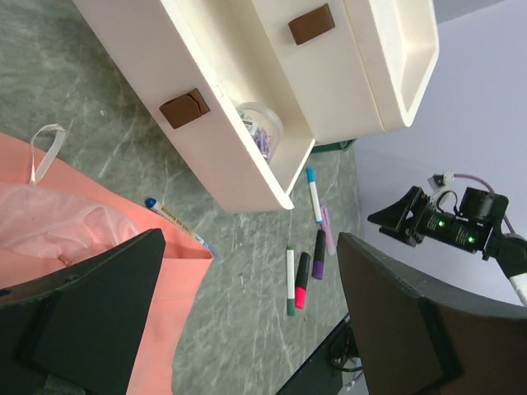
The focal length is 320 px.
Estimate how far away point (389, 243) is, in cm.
96.0
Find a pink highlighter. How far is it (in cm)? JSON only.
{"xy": [326, 222], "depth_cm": 71.3}
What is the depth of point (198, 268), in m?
0.328
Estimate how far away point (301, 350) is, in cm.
60.1
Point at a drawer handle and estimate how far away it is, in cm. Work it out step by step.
Position in the image: (308, 26)
Opposite edges: (292, 34), (331, 15)
Apparent size = sqrt((331 - 292)**2 + (34 - 15)**2) = 43 px
Physical size ~ 3.6 cm
Distance from the camera = focal length * physical size / apparent size = 320 * 3.6 / 43 = 26.8 cm
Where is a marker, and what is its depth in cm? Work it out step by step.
Position in the image: (302, 273)
Opposite edges: (298, 307), (305, 253)
Apparent size = sqrt((305 - 298)**2 + (307 - 253)**2) = 54 px
Physical size ~ 10.6 cm
Distance from the camera = focal length * physical size / apparent size = 320 * 10.6 / 54 = 62.8 cm
